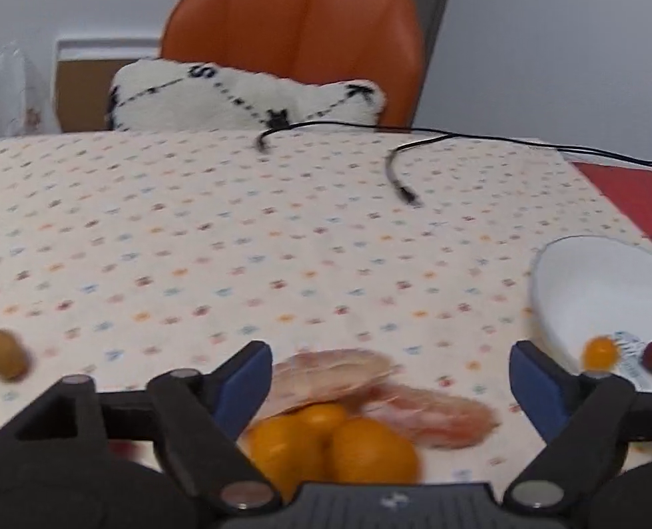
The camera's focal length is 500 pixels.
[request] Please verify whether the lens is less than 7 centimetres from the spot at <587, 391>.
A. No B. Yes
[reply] A
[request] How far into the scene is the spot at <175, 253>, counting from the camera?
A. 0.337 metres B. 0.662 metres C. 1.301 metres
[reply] A
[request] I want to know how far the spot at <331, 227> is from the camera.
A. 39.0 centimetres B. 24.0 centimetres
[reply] A
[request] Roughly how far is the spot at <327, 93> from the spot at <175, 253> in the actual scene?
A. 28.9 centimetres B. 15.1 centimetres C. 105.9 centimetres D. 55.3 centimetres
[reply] D
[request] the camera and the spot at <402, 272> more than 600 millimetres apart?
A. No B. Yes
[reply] A
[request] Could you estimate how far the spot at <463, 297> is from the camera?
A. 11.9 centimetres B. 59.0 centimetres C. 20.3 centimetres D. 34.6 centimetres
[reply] D
